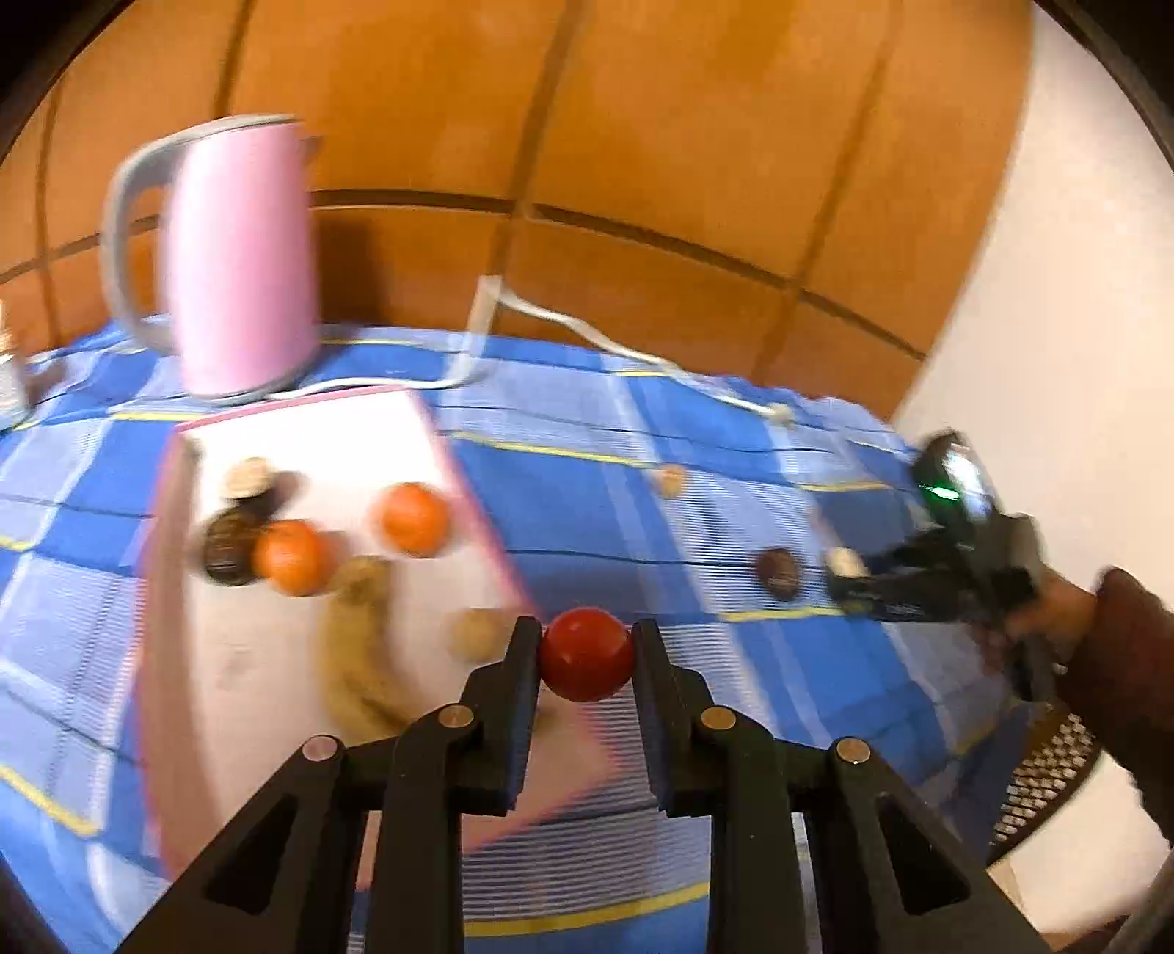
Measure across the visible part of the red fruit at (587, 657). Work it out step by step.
Real size ≈ 2.4 cm
Edges: (587, 607), (587, 701)
Size in the image = 701 − 607 = 94 px
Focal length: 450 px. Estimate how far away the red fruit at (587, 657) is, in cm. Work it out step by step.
Depth = focal length × real size ÷ size in the image = 450 × 2.4 ÷ 94 = 11.5 cm
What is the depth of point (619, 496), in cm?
34.4
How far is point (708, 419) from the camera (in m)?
0.471
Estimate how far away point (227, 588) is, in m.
0.187
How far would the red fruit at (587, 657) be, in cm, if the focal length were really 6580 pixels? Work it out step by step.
Depth = focal length × real size ÷ size in the image = 6580 × 2.4 ÷ 94 = 168.0 cm
